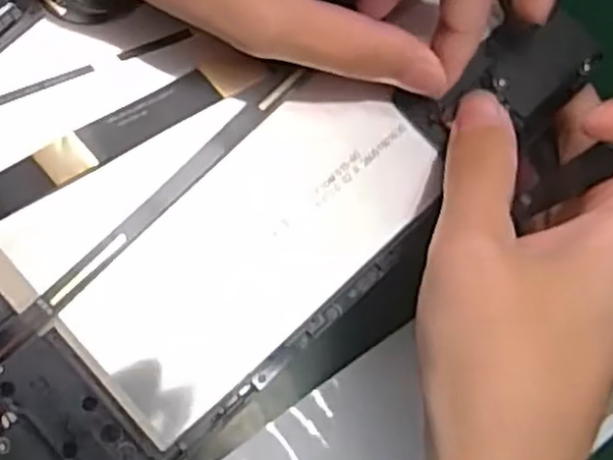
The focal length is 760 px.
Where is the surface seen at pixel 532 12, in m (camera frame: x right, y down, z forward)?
(0.068, -0.068, 0.246)

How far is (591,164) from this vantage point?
0.25 meters

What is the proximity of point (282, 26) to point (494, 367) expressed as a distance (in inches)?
4.32

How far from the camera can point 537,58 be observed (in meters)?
0.27

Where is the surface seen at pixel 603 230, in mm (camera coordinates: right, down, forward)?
(79, 0, 223)

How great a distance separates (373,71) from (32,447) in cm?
15.5

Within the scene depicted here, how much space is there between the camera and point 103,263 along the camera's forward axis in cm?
23.3

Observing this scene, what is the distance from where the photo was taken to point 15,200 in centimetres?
23.1

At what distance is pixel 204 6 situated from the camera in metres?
0.21

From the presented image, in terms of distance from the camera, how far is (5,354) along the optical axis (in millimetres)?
220

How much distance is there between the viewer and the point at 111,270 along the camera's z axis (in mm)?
241

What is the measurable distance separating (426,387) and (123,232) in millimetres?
101

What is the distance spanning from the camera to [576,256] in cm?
22.0

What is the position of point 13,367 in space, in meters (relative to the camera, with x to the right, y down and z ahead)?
(-0.090, 0.042, 0.220)

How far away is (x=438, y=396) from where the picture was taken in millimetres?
214
